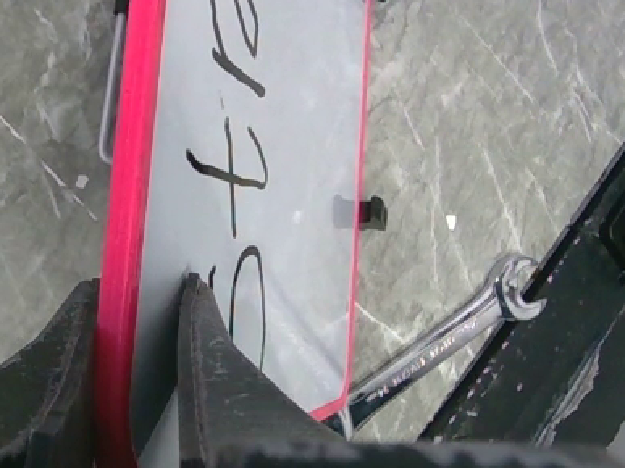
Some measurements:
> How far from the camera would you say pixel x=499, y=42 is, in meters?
Its depth is about 0.514 m.
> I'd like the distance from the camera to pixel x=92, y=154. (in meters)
0.353 m from the camera.
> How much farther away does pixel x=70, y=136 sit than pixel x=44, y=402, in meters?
Pixel x=70, y=136 is 0.267 m farther back.
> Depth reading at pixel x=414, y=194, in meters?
0.464 m or so.
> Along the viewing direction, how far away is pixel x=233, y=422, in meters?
It's about 0.078 m away.
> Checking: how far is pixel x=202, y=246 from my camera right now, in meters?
It's roughly 0.149 m from the lens.
